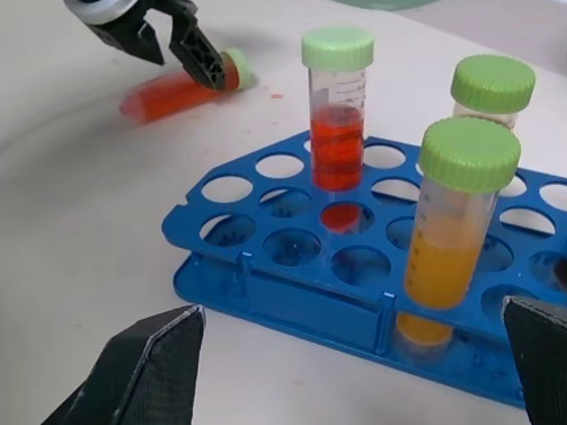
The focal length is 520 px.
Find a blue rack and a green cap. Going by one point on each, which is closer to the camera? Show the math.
Blue rack: at (265, 264), depth ~ 24.0 cm
Green cap: at (495, 84), depth ~ 21.3 cm
Depths: 21.3 < 24.0
Closer to the camera: green cap
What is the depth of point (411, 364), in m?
0.247
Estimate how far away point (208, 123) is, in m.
0.410
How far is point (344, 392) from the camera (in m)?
0.244
